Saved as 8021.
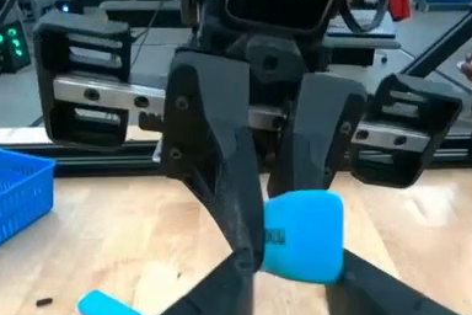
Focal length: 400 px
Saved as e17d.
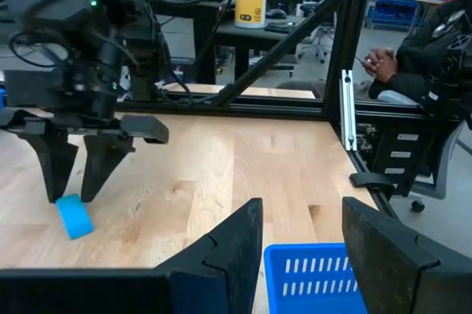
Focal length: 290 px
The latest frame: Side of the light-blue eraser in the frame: left.
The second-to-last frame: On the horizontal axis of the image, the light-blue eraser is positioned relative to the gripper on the left.
